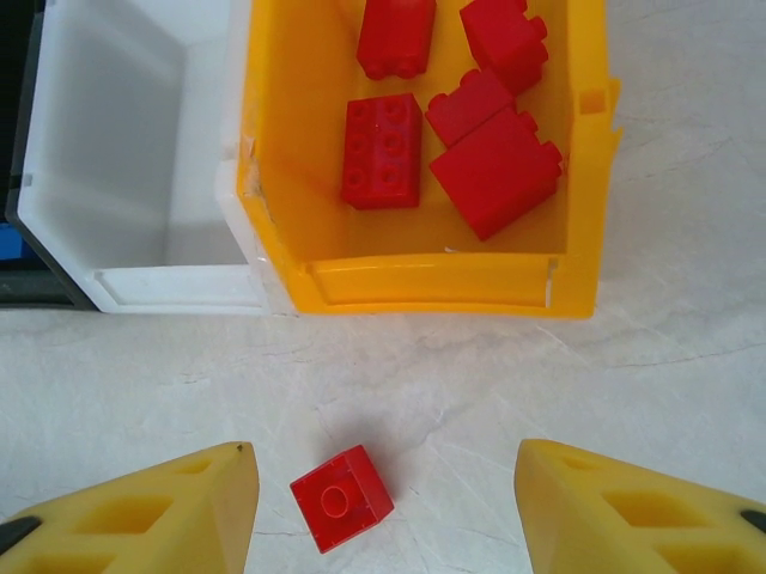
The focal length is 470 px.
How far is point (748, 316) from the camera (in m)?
0.174
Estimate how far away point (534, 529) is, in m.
0.083
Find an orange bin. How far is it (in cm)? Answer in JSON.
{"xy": [419, 293], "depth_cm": 18.5}
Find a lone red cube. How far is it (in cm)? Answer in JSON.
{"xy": [342, 498], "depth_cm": 19.9}
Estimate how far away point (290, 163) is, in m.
0.185
